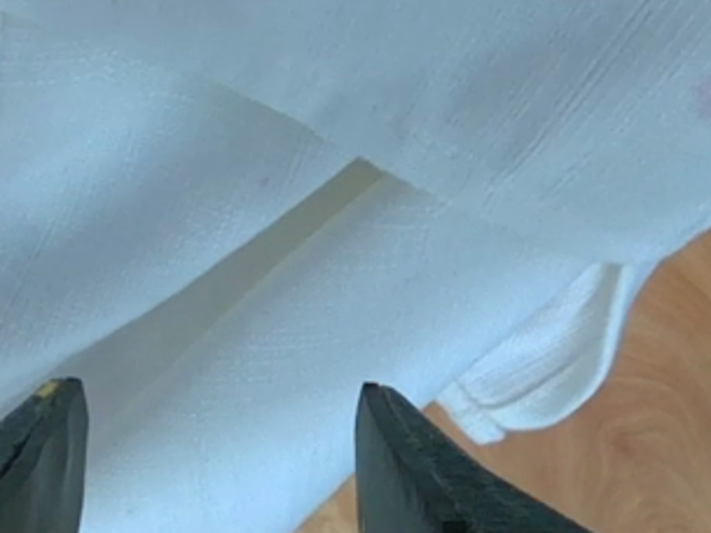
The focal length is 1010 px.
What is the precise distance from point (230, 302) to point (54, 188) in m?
0.04

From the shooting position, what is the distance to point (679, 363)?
0.28 meters

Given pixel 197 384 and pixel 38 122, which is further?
pixel 197 384

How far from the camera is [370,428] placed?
0.425 ft

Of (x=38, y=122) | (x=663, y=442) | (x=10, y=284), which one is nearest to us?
(x=38, y=122)

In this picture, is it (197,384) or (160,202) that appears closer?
(160,202)

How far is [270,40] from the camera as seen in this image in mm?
151

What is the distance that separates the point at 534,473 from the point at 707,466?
0.06 metres

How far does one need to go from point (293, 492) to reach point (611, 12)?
117 millimetres

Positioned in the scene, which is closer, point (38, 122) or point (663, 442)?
point (38, 122)

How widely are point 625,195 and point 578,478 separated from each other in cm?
16.3

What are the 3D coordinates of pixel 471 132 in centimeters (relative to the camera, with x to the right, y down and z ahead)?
(1.7, -2.1, 15.9)

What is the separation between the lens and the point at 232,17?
149mm

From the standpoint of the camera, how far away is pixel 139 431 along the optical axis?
0.20 meters

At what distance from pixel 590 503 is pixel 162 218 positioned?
198mm

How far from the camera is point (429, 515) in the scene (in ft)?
0.31

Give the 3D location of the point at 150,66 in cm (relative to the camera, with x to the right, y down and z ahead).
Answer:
(-3.2, -3.1, 15.6)

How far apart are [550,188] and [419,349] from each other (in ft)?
0.15

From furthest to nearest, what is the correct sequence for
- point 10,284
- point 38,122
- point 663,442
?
point 663,442, point 10,284, point 38,122

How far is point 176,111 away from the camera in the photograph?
0.16 meters

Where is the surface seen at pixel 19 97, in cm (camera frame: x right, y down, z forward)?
(-5.4, -2.7, 15.6)

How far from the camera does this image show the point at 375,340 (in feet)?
0.62

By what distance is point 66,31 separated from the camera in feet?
0.48
